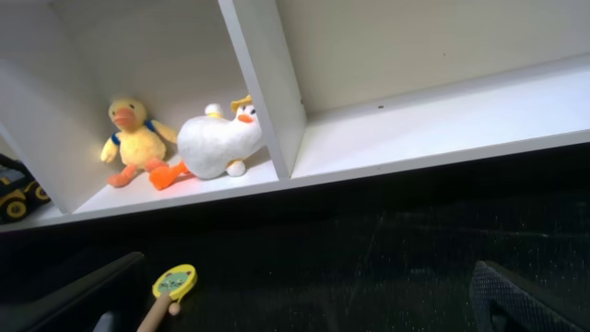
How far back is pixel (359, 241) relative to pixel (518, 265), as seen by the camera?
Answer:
0.077 meters
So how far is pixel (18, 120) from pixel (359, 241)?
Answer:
0.427 meters
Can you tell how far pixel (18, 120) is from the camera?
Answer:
0.359 meters
